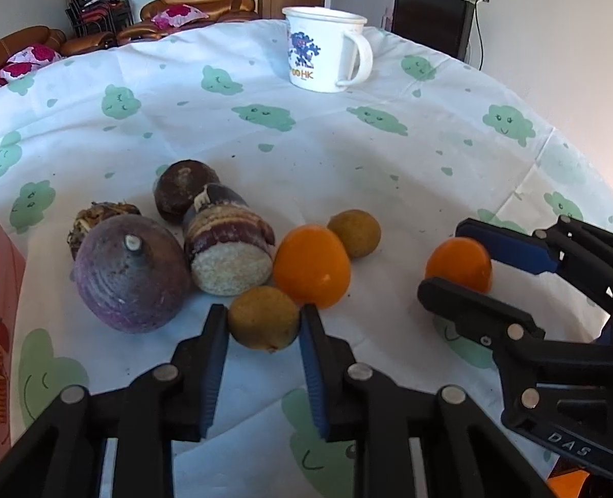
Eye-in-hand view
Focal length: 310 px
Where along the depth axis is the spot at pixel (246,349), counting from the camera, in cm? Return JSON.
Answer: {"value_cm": 13}
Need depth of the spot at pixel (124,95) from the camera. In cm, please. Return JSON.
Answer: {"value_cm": 28}
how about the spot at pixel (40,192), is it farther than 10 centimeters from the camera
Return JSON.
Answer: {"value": true}
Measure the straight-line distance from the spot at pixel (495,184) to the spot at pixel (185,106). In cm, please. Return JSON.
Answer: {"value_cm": 31}
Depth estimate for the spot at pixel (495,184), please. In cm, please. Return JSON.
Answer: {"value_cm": 25}
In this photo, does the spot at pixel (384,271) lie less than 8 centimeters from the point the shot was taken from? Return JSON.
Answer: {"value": false}
